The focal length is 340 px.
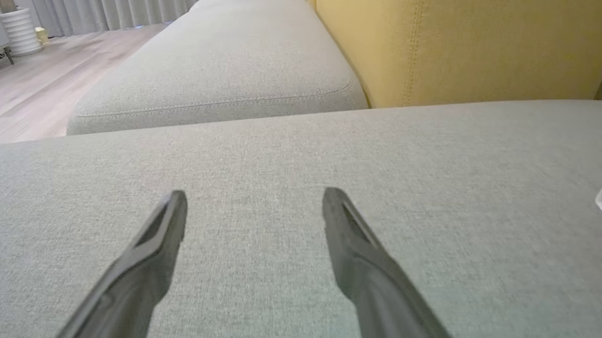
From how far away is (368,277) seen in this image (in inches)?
3.11

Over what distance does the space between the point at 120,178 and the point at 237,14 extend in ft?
2.939

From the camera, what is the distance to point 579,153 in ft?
0.984

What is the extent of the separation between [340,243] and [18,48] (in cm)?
364.4

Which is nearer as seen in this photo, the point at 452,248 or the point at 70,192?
the point at 452,248

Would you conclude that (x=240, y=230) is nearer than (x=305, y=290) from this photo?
No

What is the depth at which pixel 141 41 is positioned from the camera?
2670 millimetres

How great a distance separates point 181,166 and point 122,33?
344.8 centimetres

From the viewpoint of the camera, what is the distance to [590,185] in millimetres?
262

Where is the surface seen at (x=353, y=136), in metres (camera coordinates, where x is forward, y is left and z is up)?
(0.335, -0.049, 0.031)

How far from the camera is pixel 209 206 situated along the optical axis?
24.3 centimetres

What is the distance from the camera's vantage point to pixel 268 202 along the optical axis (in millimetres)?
245

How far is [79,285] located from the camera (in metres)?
0.186

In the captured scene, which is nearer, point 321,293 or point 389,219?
point 321,293

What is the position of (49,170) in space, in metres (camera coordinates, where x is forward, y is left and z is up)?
(0.307, 0.253, -0.001)

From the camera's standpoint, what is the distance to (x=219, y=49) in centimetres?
69.2

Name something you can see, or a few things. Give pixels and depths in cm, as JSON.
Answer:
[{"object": "yellow backrest", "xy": [468, 3], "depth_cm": 44.9}]

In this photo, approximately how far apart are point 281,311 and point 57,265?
151 mm
